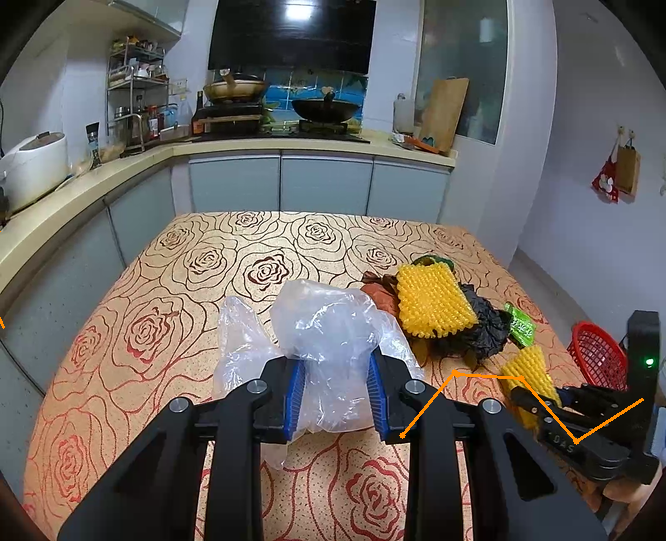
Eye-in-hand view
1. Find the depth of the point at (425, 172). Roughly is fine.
Close to 100 centimeters.
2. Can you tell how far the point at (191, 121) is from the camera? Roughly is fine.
Looks like 103 centimeters.
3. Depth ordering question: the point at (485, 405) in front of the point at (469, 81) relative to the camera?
yes
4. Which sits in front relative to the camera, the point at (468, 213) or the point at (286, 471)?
The closer one is the point at (286, 471).
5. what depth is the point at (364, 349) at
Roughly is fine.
It's about 10 centimeters away.
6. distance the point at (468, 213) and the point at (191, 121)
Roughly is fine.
Best guess: 144 centimeters.
